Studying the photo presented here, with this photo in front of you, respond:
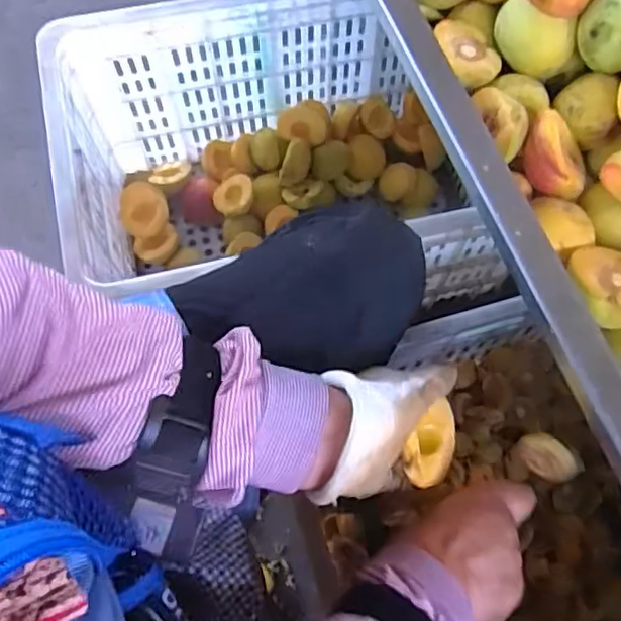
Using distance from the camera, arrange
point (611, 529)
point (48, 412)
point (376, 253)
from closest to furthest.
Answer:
point (48, 412) → point (376, 253) → point (611, 529)

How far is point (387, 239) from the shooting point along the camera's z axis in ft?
1.277

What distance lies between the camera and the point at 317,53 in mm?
831

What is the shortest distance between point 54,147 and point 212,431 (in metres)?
0.462

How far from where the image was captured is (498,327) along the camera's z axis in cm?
58.3

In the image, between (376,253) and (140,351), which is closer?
(140,351)

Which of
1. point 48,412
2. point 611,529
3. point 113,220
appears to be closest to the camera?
point 48,412

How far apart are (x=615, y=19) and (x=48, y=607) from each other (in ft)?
1.574

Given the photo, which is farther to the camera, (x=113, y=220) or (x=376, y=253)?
(x=113, y=220)

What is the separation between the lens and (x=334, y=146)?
2.845 feet

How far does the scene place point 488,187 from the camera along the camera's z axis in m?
0.410

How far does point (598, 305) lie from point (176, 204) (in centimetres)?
65.9

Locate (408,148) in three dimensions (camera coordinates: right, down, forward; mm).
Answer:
(149, -242, 937)

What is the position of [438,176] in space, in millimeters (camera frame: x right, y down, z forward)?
(196, -201, 939)

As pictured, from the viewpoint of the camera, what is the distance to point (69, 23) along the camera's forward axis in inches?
27.96

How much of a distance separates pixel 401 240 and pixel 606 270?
141 mm

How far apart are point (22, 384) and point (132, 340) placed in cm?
5.2

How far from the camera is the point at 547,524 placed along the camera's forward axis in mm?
575

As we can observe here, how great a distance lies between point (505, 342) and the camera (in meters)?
0.636

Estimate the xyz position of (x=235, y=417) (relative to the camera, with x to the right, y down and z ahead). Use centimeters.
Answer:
(-3.7, 5.3, 29.9)

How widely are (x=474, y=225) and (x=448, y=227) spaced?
3.0 cm

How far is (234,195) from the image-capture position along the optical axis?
86.6 centimetres
